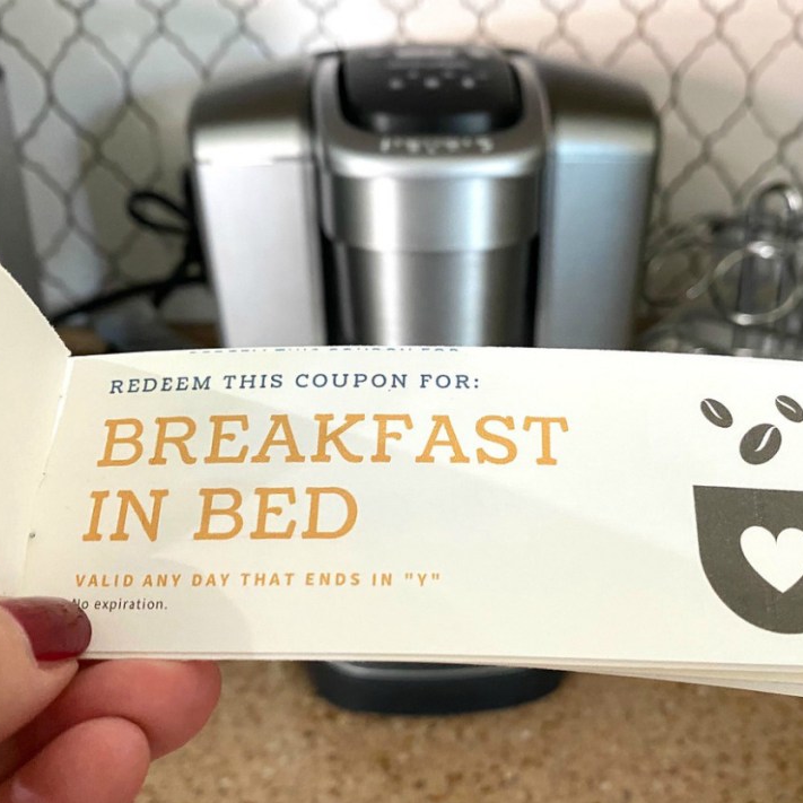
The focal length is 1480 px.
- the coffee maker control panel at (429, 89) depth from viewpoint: 71.9 cm
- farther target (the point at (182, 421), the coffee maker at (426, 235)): the coffee maker at (426, 235)
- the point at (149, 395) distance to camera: 55.8 cm
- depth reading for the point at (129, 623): 52.1 cm
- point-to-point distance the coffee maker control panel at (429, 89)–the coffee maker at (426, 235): 7.6 cm
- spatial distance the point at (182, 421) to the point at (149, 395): 1.8 cm
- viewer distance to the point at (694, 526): 53.5 cm
